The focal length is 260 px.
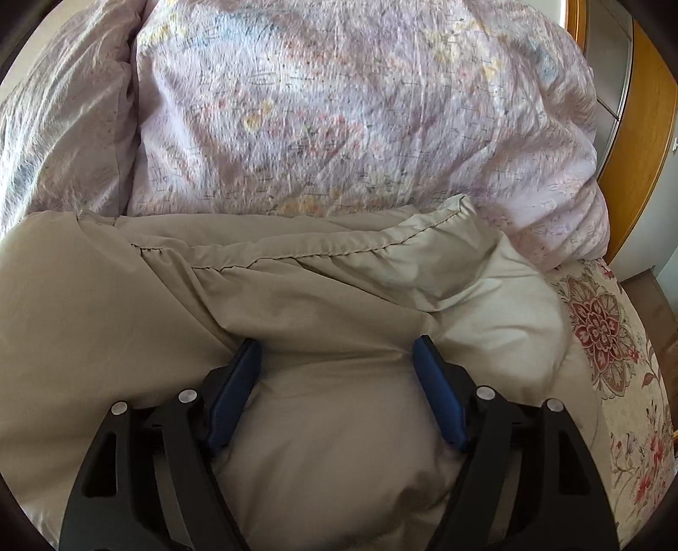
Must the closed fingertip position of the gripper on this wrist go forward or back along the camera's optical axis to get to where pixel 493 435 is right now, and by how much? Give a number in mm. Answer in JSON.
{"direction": "back", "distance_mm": 76}

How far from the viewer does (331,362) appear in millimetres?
117

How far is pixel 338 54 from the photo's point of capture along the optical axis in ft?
0.360

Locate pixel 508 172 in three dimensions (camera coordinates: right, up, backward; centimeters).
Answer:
(12.9, 7.8, -15.6)

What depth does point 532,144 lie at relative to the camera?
5.63 inches

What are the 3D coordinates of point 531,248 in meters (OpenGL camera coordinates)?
(0.169, 0.024, -0.183)

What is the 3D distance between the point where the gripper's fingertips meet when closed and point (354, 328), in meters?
0.019

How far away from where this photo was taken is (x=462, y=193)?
16.5 cm

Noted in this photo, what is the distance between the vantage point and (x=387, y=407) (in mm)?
101

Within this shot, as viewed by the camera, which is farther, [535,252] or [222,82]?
[535,252]

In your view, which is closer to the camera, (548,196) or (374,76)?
(374,76)

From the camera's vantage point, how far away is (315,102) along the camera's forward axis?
5.00 inches

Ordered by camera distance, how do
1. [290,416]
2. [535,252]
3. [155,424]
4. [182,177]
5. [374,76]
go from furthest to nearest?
1. [535,252]
2. [182,177]
3. [374,76]
4. [290,416]
5. [155,424]

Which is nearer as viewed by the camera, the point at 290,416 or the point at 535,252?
the point at 290,416

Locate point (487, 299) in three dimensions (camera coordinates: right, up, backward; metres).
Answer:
(0.078, -0.012, -0.120)

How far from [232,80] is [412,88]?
11.0 cm

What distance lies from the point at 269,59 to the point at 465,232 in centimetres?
15.1

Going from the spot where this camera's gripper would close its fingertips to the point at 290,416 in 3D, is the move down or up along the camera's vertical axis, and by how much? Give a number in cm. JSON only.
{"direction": "down", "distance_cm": 2.2}

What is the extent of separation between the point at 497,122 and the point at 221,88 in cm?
18.1

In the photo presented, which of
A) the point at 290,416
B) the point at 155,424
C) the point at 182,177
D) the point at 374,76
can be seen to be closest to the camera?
the point at 155,424

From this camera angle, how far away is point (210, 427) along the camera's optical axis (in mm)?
62

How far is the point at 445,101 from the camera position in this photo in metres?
0.124

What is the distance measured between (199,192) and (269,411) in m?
0.141

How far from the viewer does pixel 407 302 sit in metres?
0.131

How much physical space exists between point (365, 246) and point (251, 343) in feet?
0.232

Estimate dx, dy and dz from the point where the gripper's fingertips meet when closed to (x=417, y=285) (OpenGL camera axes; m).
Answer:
(0.039, 0.031, -0.001)

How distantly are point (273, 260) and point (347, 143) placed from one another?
0.272 ft
